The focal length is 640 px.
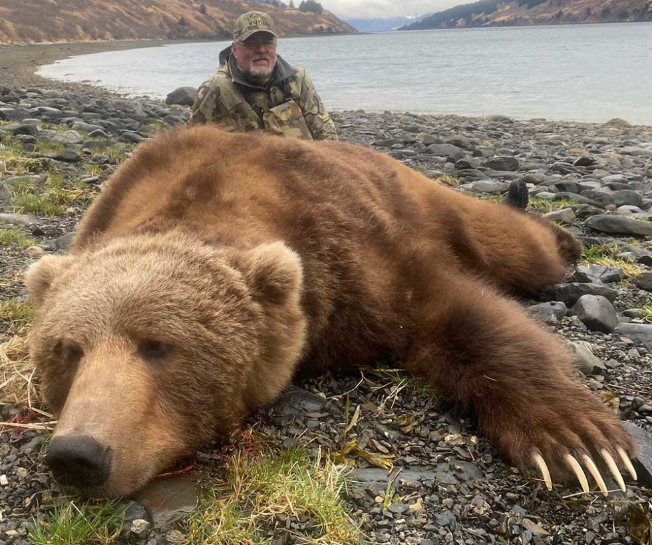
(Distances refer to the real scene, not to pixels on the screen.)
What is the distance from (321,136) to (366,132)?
19.8ft

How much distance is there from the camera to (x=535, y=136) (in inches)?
470

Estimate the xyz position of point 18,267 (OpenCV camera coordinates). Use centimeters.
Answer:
(-189, -3, 394)

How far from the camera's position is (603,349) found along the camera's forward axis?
3.10m

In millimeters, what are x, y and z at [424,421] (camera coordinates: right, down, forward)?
(382, 581, 2492)

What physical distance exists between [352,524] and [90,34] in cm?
7063

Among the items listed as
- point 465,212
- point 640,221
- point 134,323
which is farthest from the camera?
point 640,221

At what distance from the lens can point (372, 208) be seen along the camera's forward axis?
3.14m

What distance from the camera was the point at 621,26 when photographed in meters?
79.4

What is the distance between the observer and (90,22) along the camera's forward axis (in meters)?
65.6

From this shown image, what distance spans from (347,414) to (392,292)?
22.8 inches

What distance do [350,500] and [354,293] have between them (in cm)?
91

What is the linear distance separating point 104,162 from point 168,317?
5.58m

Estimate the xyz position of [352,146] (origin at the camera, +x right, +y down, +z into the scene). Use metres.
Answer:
(0.17, -0.82, 4.15)

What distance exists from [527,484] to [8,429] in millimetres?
1861

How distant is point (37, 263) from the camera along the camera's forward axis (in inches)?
98.7

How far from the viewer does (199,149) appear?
306 cm

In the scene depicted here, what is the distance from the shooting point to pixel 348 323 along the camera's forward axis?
2.67m

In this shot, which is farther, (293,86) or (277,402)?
(293,86)

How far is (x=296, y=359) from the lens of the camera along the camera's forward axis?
243 centimetres

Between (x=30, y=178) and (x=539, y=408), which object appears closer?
(x=539, y=408)

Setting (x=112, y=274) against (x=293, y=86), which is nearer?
(x=112, y=274)

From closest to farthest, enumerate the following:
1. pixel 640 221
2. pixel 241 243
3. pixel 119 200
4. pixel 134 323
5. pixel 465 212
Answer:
pixel 134 323, pixel 241 243, pixel 119 200, pixel 465 212, pixel 640 221
